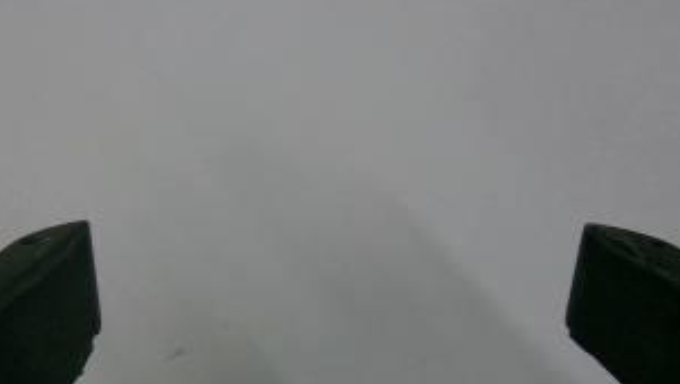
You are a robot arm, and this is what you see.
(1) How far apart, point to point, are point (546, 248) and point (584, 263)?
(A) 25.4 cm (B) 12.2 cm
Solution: B
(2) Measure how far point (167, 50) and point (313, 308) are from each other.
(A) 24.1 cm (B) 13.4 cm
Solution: B
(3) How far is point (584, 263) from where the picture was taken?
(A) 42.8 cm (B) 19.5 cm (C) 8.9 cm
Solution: C
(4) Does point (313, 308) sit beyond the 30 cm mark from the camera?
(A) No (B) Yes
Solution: A
